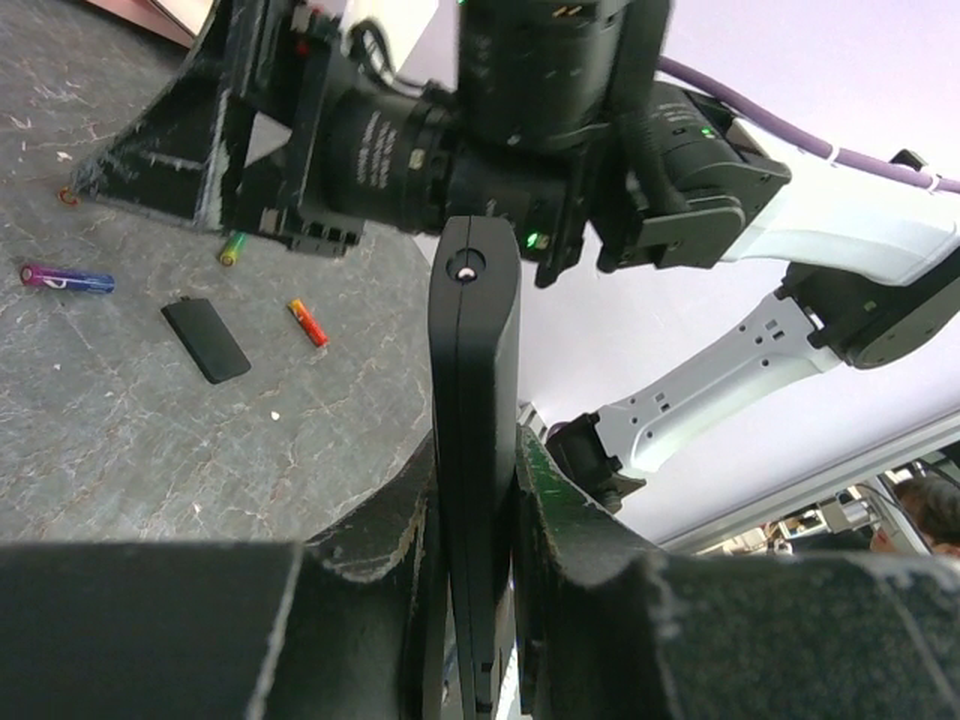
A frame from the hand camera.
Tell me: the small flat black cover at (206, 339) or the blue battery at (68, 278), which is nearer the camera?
the blue battery
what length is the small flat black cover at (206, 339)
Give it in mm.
It's 59 millimeters long.
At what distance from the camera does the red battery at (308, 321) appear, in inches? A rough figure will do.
Close to 19 inches.
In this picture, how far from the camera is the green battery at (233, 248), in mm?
440 millimeters.
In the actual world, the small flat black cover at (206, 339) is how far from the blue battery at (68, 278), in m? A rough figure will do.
Somewhere around 0.08 meters.
